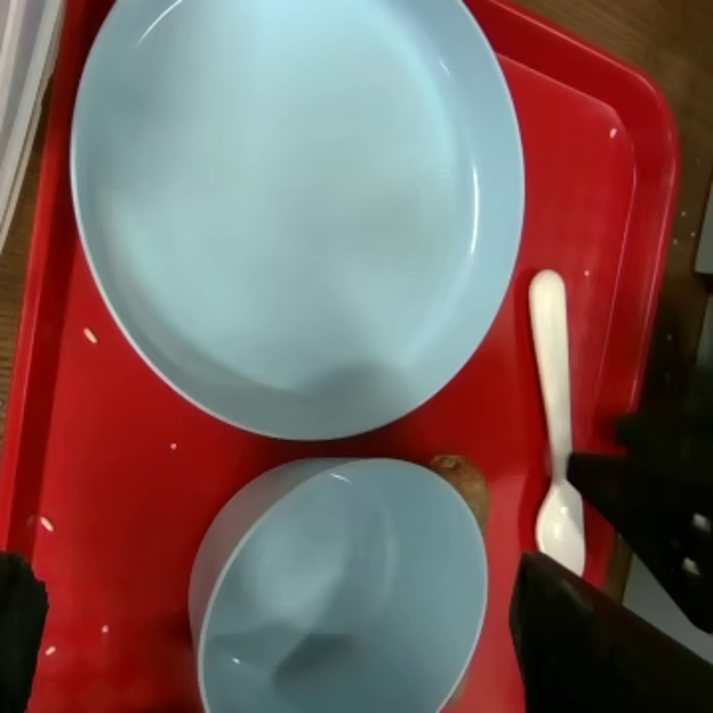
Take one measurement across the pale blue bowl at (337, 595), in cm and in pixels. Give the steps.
Physical span ≈ 11.4 cm
Edges: (191, 585), (486, 585)
Apparent span = 486 - 191 = 295 px
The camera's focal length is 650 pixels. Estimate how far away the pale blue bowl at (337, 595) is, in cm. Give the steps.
Distance from the camera = focal length × physical span / apparent span = 650 × 11.4 / 295 = 25.1 cm
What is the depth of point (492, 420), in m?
0.307
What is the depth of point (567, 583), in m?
0.080
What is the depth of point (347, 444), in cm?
27.2
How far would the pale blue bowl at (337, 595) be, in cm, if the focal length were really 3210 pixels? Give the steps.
Distance from the camera = focal length × physical span / apparent span = 3210 × 11.4 / 295 = 124.0 cm
